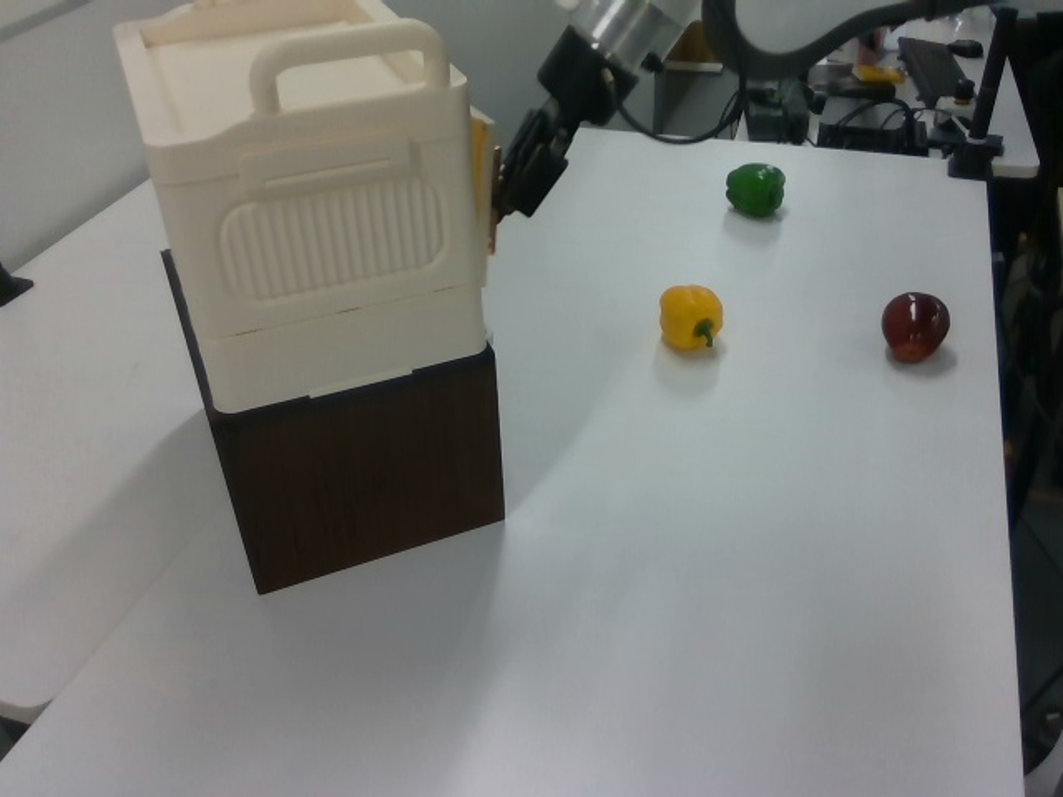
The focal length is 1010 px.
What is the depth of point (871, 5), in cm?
70.9
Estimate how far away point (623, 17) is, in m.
0.804
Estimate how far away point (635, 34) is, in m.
0.809
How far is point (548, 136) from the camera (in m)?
0.853
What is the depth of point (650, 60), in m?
0.829
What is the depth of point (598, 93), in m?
0.839
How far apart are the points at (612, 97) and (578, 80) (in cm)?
3.2
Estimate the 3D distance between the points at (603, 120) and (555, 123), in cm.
4.4
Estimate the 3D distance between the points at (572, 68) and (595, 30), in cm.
3.6
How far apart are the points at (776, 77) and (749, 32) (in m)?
0.043
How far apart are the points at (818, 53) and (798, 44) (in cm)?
2.1
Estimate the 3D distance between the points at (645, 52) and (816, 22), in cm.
15.6
